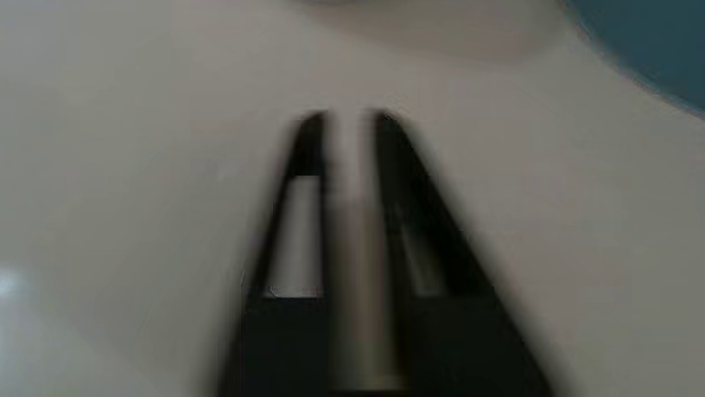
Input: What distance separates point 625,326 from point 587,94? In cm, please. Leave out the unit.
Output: 7.7
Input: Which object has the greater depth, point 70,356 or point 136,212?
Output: point 136,212
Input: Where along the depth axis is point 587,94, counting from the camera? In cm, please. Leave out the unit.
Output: 18.3
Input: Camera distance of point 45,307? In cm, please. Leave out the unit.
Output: 12.4
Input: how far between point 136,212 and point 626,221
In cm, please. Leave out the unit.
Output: 13.0
